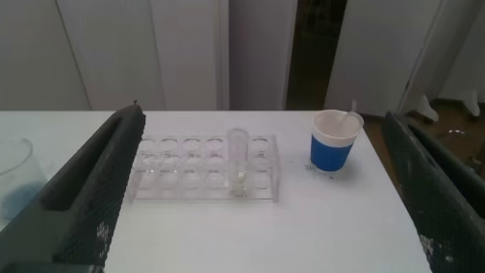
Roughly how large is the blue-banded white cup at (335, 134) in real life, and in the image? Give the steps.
Real size ≈ 10.3 cm
Edges: (330, 171), (339, 111)
Size in pixels = sqrt((339 - 330)^2 + (171 - 111)^2) = 61 px
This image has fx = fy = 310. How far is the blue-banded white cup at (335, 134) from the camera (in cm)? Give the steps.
Distance = focal length * real size / size in pixels = 310 * 10.3 / 61 = 52.3 cm
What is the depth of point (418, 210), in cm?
9.8
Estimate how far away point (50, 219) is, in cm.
7.3
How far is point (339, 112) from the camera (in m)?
0.525
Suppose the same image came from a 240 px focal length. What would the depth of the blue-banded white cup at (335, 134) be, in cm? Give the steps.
Distance = focal length * real size / size in pixels = 240 * 10.3 / 61 = 40.5 cm
